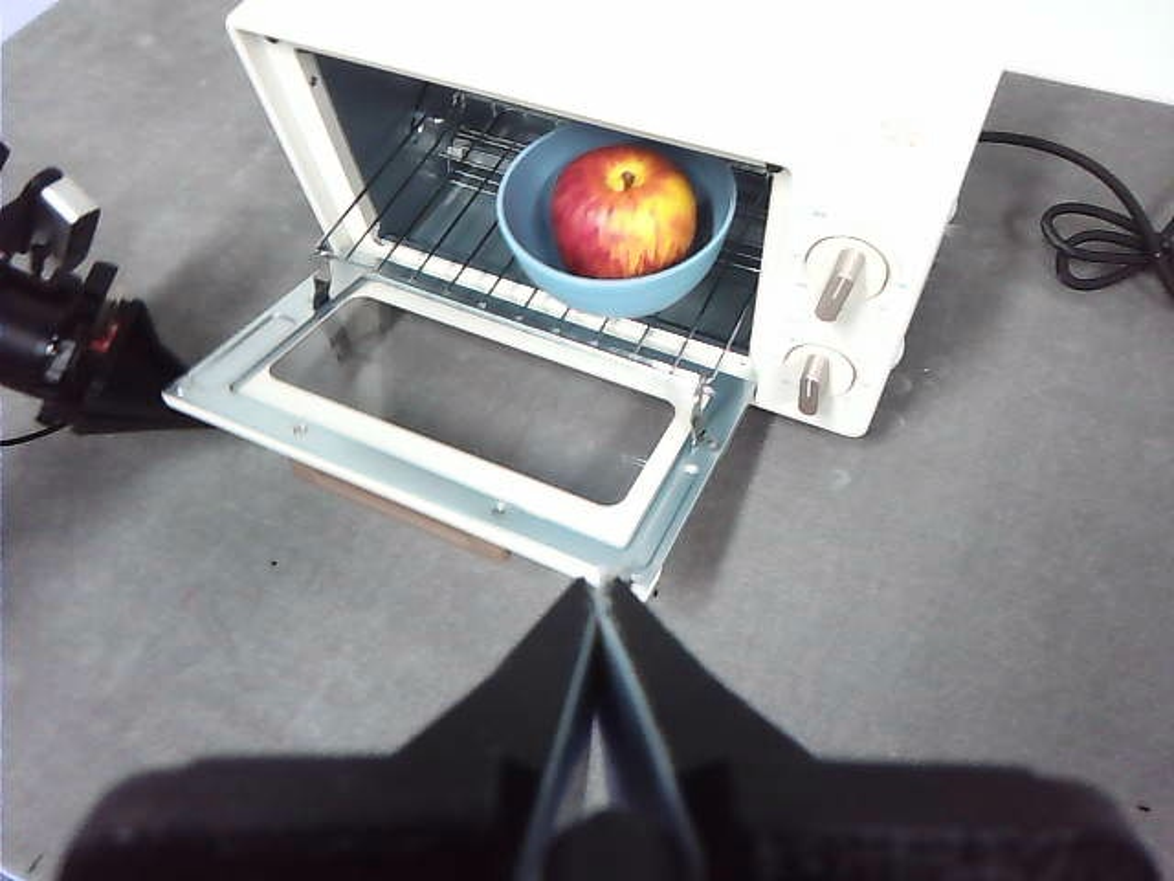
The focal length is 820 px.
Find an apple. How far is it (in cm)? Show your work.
Location: (620, 202)
Opposite edges: (551, 211), (696, 211)
Span in the image = 696 - 551 = 145 px
Physical span ~ 7.2 cm
Distance = focal length * physical span / span in the image = 820 * 7.2 / 145 = 40.7 cm
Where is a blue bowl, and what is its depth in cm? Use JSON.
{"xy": [527, 184], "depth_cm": 43.0}
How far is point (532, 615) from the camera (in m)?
0.45
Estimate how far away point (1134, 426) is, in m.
0.49
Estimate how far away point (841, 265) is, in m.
0.35
